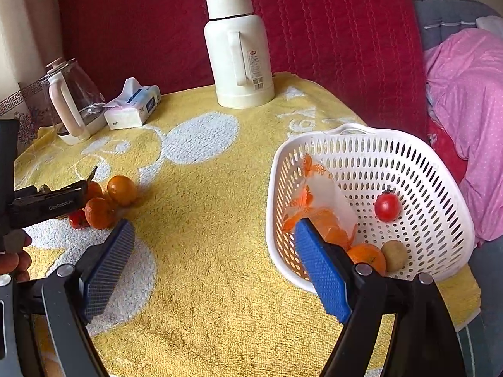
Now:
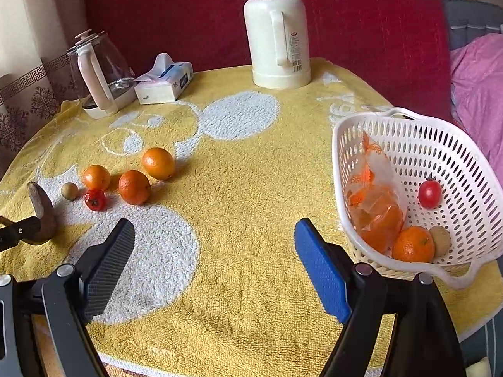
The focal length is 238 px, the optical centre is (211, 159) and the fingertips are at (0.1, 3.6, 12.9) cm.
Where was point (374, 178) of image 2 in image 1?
[312, 200]
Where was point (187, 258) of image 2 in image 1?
[146, 278]
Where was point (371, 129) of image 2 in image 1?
[320, 147]
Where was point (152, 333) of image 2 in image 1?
[115, 345]
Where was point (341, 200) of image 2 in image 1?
[270, 227]
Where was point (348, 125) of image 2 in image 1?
[293, 147]
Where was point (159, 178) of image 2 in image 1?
[122, 204]
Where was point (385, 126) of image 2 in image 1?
[334, 144]
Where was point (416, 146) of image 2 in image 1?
[371, 160]
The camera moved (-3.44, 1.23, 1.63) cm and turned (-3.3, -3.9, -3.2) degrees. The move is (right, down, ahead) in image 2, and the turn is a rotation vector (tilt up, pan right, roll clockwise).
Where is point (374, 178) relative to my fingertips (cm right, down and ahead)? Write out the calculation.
Same point in image 1: (312, 200)
Lens distortion: too large to triangulate
Estimated depth ≈ 14.4 cm
Right of the camera ≈ 11.9 cm
Down from the camera ≈ 1.4 cm
Offset = (right, down, depth) - fingertips = (11.9, 1.4, 14.4) - (0.1, 3.6, 12.9) = (11.8, -2.2, 1.5) cm
If I closed now, would that point be between the fingertips? no
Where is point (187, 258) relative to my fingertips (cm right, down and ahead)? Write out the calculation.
Same point in image 1: (146, 278)
Lens distortion: too large to triangulate
Estimated depth ≈ 19.9 cm
Right of the camera ≈ -2.1 cm
Down from the camera ≈ 8.9 cm
Offset = (right, down, depth) - fingertips = (-2.1, 8.9, 19.9) - (0.1, 3.6, 12.9) = (-2.2, 5.3, 7.0) cm
If I closed now, would that point be between the fingertips? no
